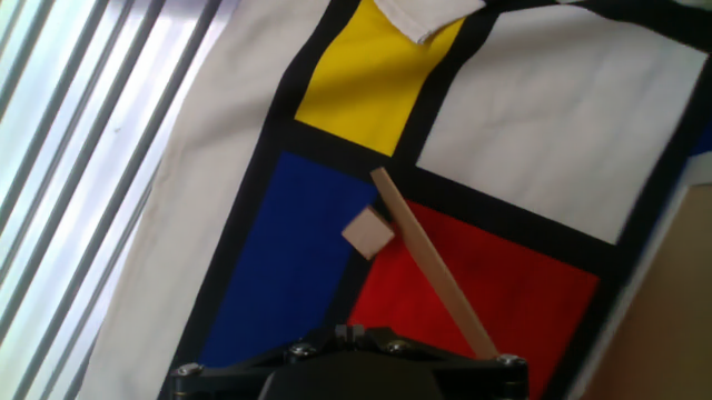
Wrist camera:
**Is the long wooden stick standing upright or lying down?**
Lying down

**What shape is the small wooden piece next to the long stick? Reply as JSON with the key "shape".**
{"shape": "cube"}

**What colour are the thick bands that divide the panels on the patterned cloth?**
The thick bands are black.

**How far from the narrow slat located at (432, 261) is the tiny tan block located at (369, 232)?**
approx 2.3 in

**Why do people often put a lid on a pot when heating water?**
A lid keeps the heat in, so the water boils faster.

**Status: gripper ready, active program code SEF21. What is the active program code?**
The active program code is SEF21.

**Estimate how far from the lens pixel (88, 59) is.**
Roughly 15.8 in.

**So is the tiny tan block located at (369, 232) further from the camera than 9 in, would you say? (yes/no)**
yes

